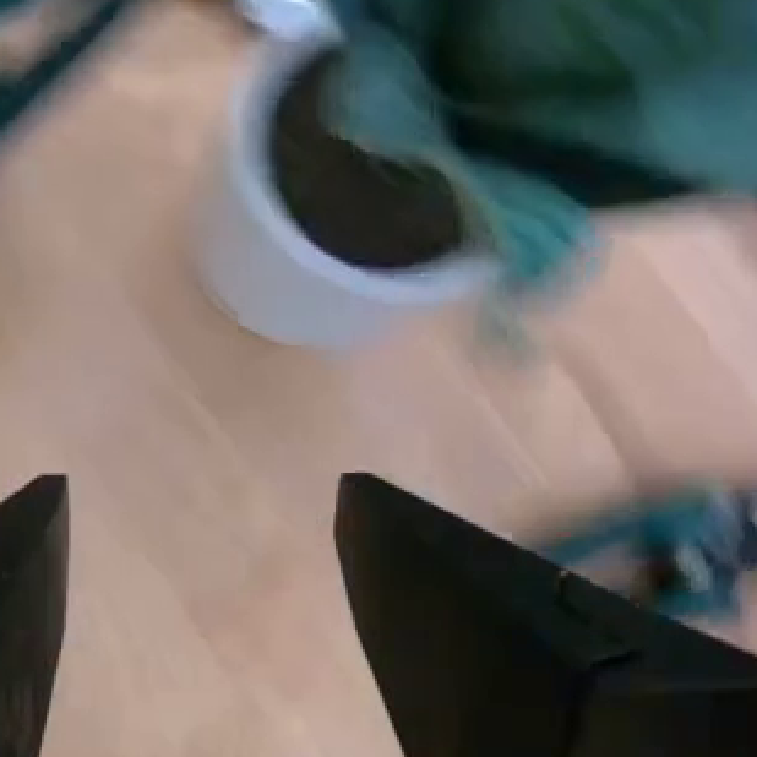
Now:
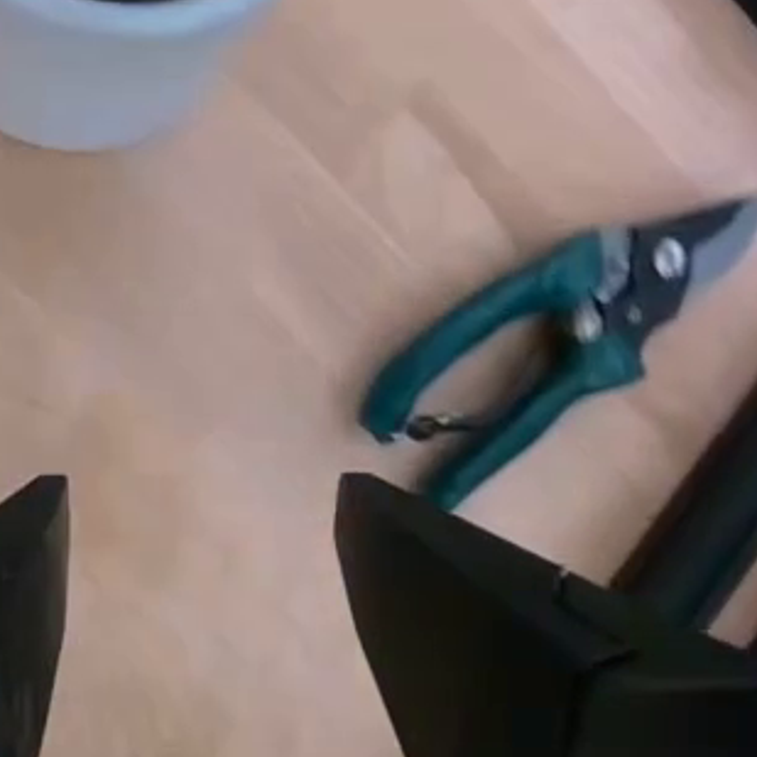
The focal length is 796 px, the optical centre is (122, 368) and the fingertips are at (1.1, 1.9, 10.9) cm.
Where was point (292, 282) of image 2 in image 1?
[443, 479]
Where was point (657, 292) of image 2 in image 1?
[750, 541]
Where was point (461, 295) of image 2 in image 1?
[579, 514]
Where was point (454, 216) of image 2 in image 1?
[584, 448]
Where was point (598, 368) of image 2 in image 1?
[695, 596]
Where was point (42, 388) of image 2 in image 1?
[237, 528]
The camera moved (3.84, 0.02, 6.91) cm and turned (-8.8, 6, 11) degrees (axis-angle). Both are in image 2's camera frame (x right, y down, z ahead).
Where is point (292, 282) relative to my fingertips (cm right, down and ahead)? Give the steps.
Same point in image 1: (443, 479)
Lens distortion: small
With the camera's turn undone = (443, 479) rotated by (8.8, -6, -11) degrees = (352, 302)
Shift in x = 352 - 292 = 60 px
Pixels from centre = 352 - 122 = 230 px
Depth = (focal length * move right - pixels from centre * move ahead) / shift = (796 * 3.84 - 230 * 6.91) / 60 = (3056.64 - 1589.3) / 60 = 1467.34 / 60 = 24.5 cm
Right of the camera = (x - centre x) * depth / focal length = (292 - 122) * 24.5 / 796 = 5.2 cm
Down from the camera = (y - centre y) * depth / focal length = (282 - 368) * 24.5 / 796 = -2.6 cm
Offset = (right, down, depth) - fingertips = (5.2, -2.6, 24.5) - (1.1, 1.9, 10.9) = (4.1, -4.5, 13.6) cm
Between the fingers? no
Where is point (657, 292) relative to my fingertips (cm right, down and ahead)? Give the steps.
Same point in image 1: (750, 541)
Lens distortion: too large to triangulate
Depth by eye ≈ 24.9 cm
Right of the camera ≈ 17.0 cm
Down from the camera ≈ -2.4 cm
Offset = (right, down, depth) - fingertips = (17.0, -2.4, 24.9) - (1.1, 1.9, 10.9) = (15.9, -4.3, 14.0) cm
Between the fingers? no
